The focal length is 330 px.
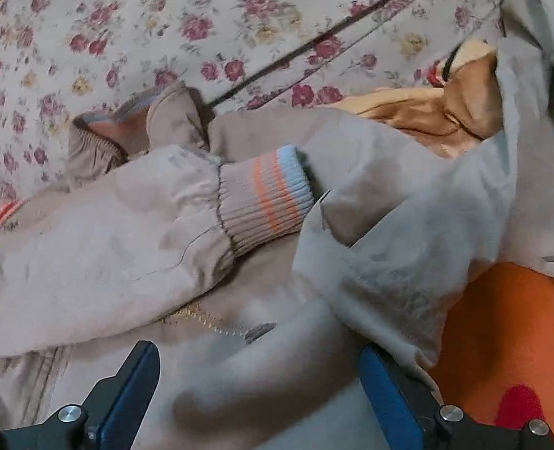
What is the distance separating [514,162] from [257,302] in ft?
0.47

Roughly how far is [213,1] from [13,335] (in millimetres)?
334

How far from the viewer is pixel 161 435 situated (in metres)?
0.11

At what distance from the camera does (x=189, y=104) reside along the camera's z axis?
0.26 meters

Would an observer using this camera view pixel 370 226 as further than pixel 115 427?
Yes

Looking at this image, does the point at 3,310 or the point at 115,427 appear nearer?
the point at 115,427

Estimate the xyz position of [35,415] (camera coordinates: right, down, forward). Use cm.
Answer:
(-15.0, 11.4, 13.7)

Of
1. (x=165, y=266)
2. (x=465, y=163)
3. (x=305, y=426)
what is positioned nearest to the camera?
(x=305, y=426)

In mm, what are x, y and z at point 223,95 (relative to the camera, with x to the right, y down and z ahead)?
(-48, -121, 285)

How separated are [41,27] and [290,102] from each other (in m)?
0.32

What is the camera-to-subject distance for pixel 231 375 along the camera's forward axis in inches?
4.41

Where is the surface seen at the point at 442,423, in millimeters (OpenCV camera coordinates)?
(42, 47, 63)

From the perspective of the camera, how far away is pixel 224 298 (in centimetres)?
17.0

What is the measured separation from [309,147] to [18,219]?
13.99 inches

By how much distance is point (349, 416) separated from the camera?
105mm

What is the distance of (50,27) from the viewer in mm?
269

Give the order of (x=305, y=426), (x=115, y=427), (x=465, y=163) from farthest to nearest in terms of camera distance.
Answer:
(x=465, y=163) > (x=305, y=426) > (x=115, y=427)

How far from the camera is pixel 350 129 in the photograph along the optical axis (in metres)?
0.19

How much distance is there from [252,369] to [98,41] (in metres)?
0.35

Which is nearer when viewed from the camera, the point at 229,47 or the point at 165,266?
the point at 165,266

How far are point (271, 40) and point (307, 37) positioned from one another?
3.2 centimetres

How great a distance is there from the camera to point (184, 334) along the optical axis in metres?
0.16

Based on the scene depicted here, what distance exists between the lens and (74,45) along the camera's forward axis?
10.83 inches
